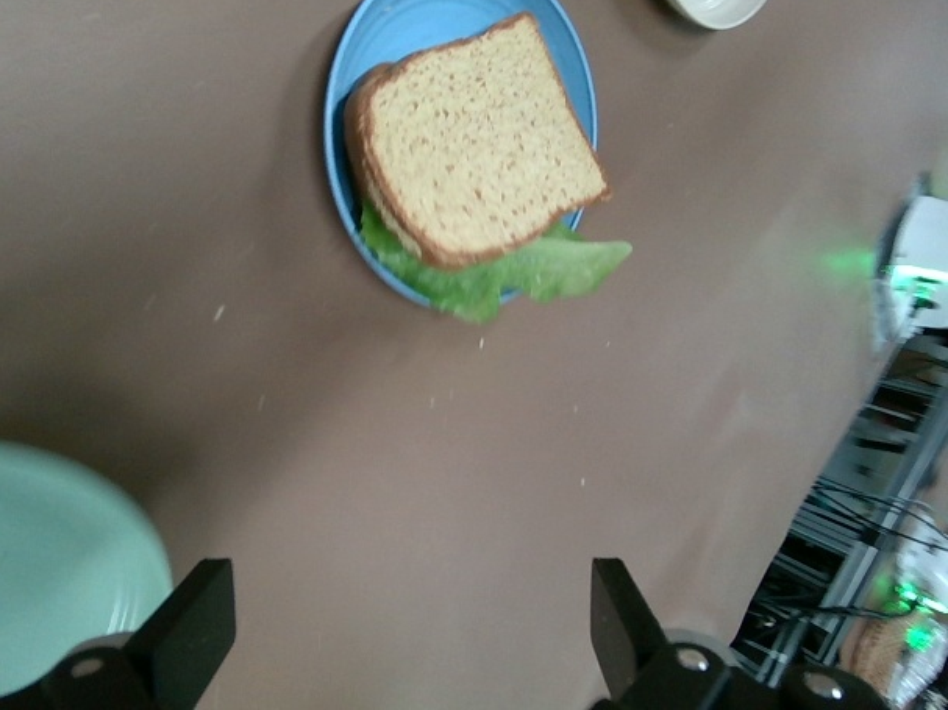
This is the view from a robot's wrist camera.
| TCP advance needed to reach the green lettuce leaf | 0.212 m |
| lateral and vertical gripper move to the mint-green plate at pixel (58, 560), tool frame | 0.173 m to the left, 0.049 m down |
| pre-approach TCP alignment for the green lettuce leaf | 0.070 m to the right, 0.090 m up |
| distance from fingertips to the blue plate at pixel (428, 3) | 0.304 m |
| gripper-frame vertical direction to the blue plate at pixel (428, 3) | up |
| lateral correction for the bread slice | right |
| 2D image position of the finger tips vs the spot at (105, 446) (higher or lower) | lower |
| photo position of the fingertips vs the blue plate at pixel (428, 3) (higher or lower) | lower |
